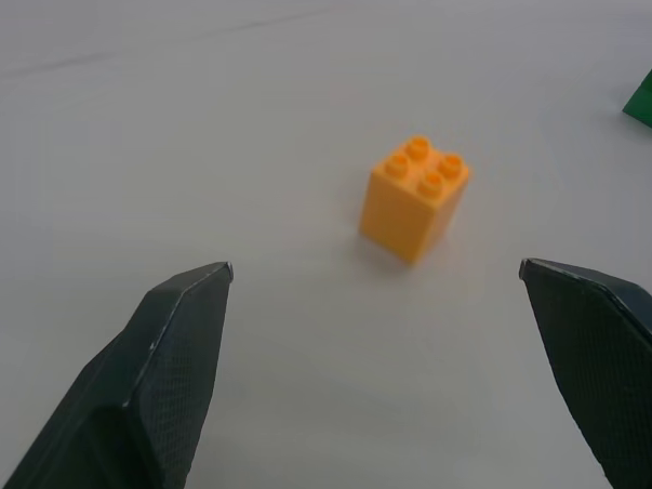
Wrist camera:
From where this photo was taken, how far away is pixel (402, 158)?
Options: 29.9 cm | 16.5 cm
16.5 cm
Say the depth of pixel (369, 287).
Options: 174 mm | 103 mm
174 mm
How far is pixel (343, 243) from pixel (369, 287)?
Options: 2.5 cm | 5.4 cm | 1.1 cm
2.5 cm
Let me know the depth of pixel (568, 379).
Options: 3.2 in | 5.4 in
3.2 in
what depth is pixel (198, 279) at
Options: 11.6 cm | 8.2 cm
8.2 cm
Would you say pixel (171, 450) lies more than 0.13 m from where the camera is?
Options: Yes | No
No
